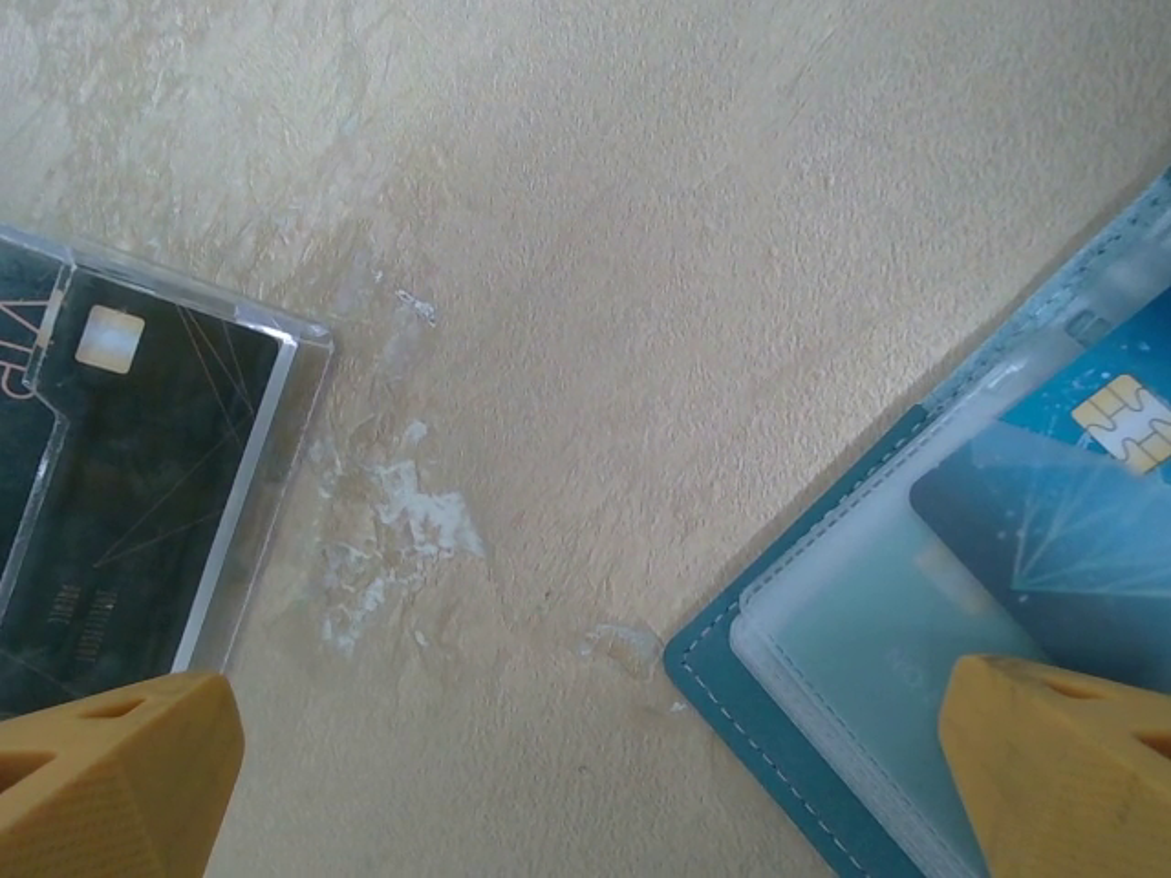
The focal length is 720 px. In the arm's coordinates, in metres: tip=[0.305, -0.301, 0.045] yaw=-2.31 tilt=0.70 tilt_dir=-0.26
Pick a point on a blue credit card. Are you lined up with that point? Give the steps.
Blue credit card: at (1051, 503)
Where the gripper would land, going straight down: (644, 661)
Gap right in the image ≈ 0.060 m
Gap up in the image ≈ 0.025 m
Image right, in the arm's axes = (cos(yaw), sin(yaw)) = (cos(-2.31), sin(-2.31)) = (-0.674, -0.739)
Image up, in the arm's axes = (-sin(yaw), cos(yaw)) = (0.739, -0.674)
Move = gap right × image right + gap up × image up = 0.060 × (-0.674, -0.739) + 0.025 × (0.739, -0.674) = (-0.022, -0.061) m
Goal = tip + move = (0.305, -0.301) + (-0.022, -0.061) = (0.283, -0.362) m
Distance to move = √((-0.022)² + (-0.061)²) = 0.065 m
Lined up (within 0.02 m)? 0.065 ≥ 0.02, so no
